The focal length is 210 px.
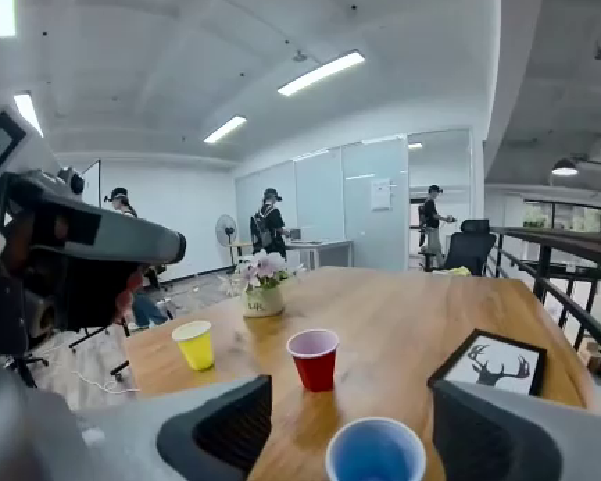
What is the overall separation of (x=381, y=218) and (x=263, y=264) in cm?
309.0

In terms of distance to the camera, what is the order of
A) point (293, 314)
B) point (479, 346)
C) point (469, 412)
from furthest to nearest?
1. point (293, 314)
2. point (479, 346)
3. point (469, 412)

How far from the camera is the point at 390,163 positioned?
3123mm

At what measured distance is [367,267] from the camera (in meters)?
3.49

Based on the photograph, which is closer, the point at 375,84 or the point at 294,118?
the point at 375,84

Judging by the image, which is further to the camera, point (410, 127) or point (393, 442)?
point (410, 127)

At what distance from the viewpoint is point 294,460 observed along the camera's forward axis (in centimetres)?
15.8

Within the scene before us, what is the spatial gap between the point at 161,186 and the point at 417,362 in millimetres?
5580

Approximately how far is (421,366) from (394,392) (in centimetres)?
8.2

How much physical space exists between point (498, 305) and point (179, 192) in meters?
5.73

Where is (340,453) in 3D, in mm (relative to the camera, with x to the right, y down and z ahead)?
(24, 172, 116)

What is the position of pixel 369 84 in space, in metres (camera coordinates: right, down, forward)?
(1.013, -2.656, 3.040)

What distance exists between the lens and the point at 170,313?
2.81 metres

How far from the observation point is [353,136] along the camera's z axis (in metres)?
3.50

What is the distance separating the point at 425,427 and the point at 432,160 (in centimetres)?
389.9

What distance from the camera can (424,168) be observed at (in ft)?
10.39

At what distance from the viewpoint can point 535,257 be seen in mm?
2865

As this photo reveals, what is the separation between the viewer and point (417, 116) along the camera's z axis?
2.74 metres

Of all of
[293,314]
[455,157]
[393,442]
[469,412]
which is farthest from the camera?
[455,157]

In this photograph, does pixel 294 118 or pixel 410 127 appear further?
pixel 294 118

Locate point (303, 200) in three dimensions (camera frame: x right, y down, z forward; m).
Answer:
(0.047, -0.804, 4.304)

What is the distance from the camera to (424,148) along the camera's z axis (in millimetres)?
3099

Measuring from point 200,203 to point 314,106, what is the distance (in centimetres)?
341.0
